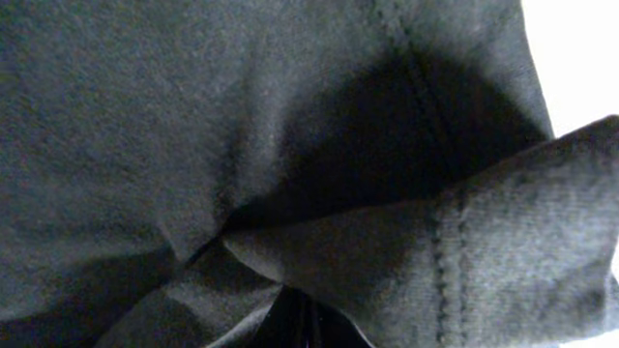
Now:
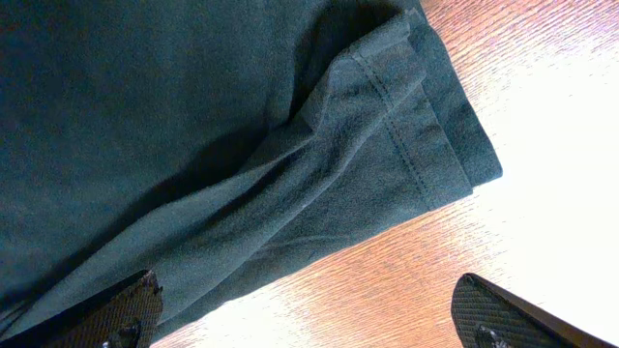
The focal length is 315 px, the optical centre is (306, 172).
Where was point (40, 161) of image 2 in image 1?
out of view
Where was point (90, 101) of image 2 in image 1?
out of view
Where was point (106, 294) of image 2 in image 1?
on the gripper
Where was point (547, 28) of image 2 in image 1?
out of view
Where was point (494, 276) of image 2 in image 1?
out of view
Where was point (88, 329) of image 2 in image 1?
on the gripper
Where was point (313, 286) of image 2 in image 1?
out of view
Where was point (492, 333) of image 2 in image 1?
on the gripper
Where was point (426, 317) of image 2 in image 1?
out of view
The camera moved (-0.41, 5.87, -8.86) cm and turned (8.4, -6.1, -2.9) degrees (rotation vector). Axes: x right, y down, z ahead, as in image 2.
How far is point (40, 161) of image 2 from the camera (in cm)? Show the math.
Match in image 1: out of view, so can't triangulate
Estimated depth ≈ 19.8 cm
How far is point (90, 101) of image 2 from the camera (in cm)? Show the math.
Match in image 1: out of view, so can't triangulate
Estimated depth ≈ 18.0 cm
